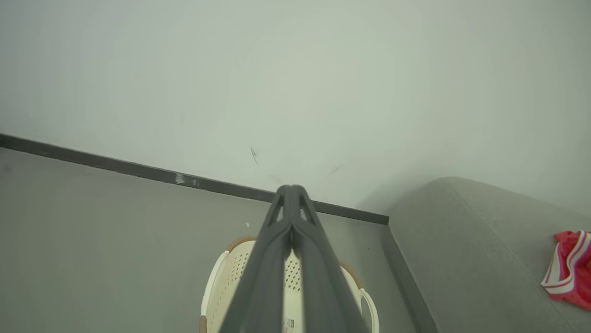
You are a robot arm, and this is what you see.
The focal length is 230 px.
Am I right that pixel column 479, row 40 is closer to the camera than pixel column 149, row 189, or not? Answer yes or no.
Answer:
Yes
Am I right that pixel column 364, row 234 is closer to the camera than pixel column 88, row 241, or not? Answer yes or no.
Answer:
No
Work out how far pixel column 220, row 84 is from the camera's viewpoint. Answer in centimetres. Leave out the unit.
Answer:
50.9
how about pixel column 448, row 187, is it farther than 130 cm from the camera
Answer yes or no.
Answer:
No
Where along the depth axis is pixel column 64, row 221, counting from the camera in centimetres? Leave out the unit.
Answer:
45.5
Next, the distance between pixel column 479, row 40 and pixel column 64, row 221. Answer in centimetres. Leave out the unit.
Answer:
99.0
